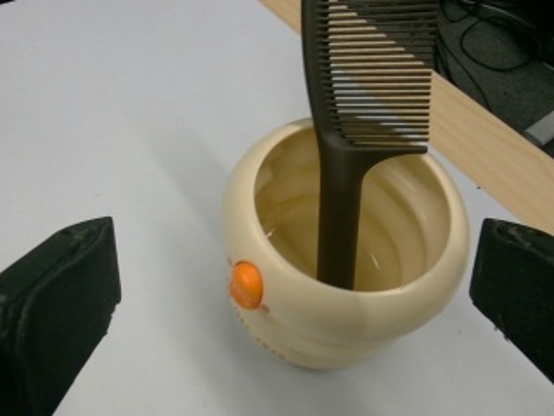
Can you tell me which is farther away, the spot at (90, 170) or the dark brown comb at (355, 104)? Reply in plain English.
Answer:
That's the spot at (90, 170).
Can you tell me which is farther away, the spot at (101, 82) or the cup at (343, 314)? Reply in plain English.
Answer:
That's the spot at (101, 82).
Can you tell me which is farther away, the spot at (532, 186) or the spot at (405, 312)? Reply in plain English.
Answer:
That's the spot at (532, 186).
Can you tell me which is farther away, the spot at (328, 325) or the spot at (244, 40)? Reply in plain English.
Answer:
That's the spot at (244, 40).
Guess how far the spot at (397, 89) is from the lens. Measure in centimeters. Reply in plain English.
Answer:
About 14.5 centimetres from the camera.
